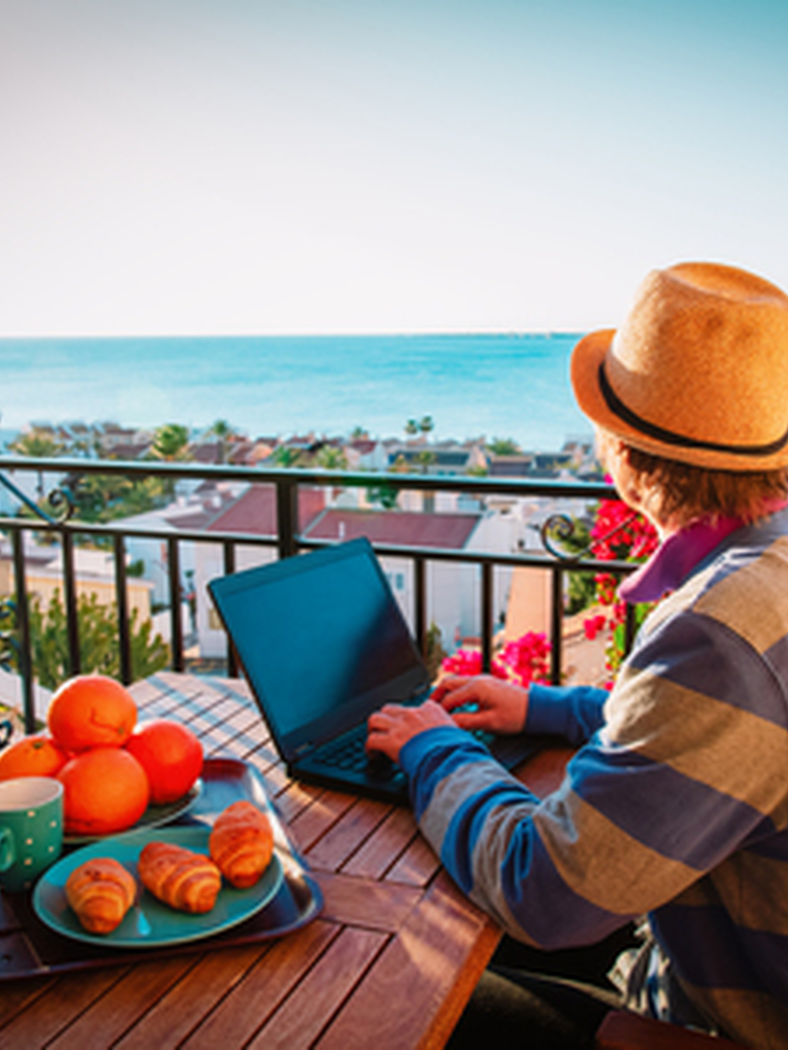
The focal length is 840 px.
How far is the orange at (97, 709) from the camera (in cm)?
102.1
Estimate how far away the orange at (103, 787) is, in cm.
98.6
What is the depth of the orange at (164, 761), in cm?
106.8
